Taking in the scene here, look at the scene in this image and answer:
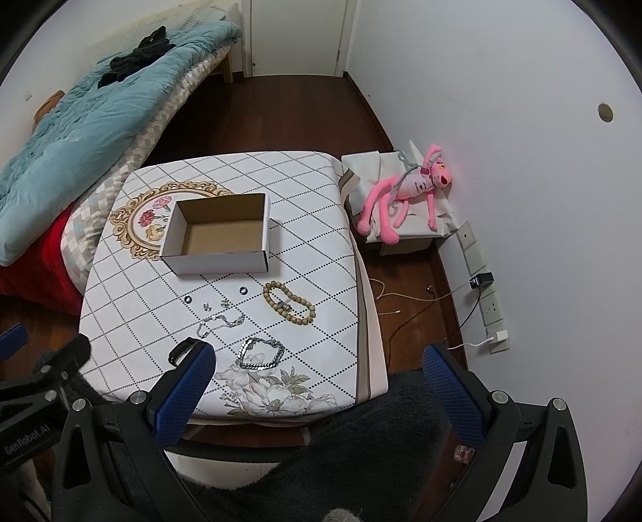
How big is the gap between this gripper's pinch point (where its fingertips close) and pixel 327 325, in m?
0.263

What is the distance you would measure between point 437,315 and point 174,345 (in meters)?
0.879

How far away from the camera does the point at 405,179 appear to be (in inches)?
32.11

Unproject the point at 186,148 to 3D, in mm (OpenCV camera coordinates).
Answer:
(-776, -732, 1173)

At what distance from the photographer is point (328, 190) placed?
51.2cm

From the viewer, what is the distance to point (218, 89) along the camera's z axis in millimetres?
1556

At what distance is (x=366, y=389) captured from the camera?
1.148 feet

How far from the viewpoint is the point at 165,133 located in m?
1.239

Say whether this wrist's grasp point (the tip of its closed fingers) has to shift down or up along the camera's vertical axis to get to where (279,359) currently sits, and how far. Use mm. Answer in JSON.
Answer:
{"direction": "down", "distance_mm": 95}

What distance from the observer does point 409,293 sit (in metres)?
0.905

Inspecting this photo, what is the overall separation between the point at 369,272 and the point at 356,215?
0.224 metres

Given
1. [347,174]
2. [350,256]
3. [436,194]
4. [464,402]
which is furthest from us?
[436,194]

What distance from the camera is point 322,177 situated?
20.84 inches

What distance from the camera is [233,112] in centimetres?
137.4

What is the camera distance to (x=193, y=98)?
147.1 centimetres

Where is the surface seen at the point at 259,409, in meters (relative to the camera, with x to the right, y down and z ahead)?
(-0.087, 0.202, 0.320)

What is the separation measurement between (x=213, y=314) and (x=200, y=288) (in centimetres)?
5.5

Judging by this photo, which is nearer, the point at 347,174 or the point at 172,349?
the point at 172,349

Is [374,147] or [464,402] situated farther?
[374,147]

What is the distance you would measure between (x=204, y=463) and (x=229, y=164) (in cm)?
61.9

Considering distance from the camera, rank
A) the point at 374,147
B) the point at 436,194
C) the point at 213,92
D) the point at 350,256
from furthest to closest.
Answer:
the point at 213,92 > the point at 374,147 > the point at 436,194 > the point at 350,256

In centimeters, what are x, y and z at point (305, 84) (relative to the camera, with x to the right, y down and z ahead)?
(-11.6, -161.4, 166.6)

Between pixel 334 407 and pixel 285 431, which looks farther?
pixel 285 431

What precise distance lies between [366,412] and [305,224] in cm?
34.7

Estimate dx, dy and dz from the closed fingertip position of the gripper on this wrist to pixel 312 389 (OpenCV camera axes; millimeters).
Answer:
(-11, 139, 214)

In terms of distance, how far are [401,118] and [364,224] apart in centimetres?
72.7

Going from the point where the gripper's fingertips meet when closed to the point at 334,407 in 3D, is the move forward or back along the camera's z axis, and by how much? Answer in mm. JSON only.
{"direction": "forward", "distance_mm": 206}
